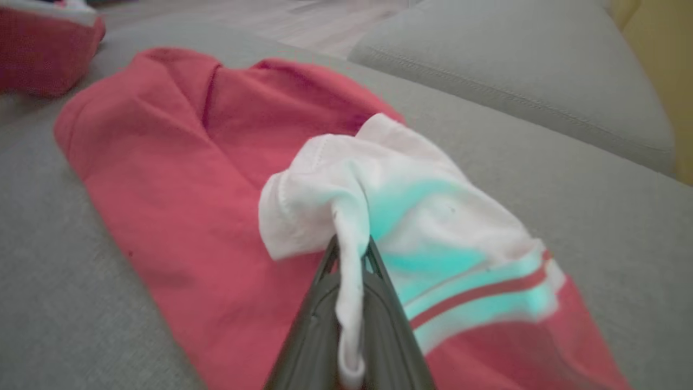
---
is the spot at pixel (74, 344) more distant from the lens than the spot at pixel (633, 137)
No
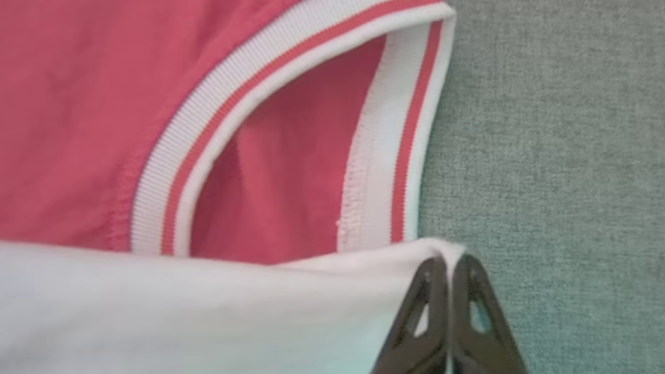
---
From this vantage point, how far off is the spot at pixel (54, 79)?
169mm
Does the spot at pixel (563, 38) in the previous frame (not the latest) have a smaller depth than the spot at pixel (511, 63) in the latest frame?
No
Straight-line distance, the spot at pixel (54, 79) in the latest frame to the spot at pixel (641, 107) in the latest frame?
182mm
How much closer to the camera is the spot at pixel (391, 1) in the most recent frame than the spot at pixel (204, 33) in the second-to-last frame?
207mm
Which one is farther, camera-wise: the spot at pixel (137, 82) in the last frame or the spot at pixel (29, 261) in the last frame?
The spot at pixel (137, 82) in the last frame
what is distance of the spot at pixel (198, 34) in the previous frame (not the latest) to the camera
348mm
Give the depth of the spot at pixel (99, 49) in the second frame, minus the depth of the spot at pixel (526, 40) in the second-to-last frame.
-275mm
